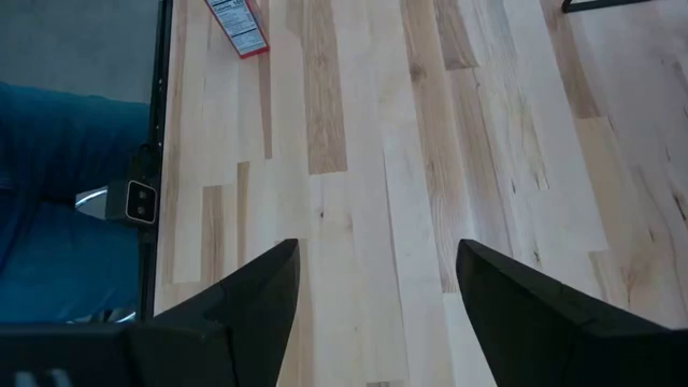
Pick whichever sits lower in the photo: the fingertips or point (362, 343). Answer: point (362, 343)
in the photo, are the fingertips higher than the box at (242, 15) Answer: no
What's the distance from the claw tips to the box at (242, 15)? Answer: 391mm
